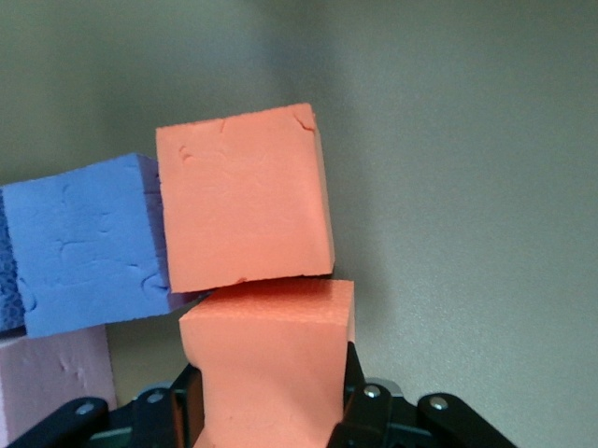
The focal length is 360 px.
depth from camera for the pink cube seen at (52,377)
0.160 metres.

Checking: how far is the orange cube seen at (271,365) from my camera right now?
0.120 metres.

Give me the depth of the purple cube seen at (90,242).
0.136 metres.

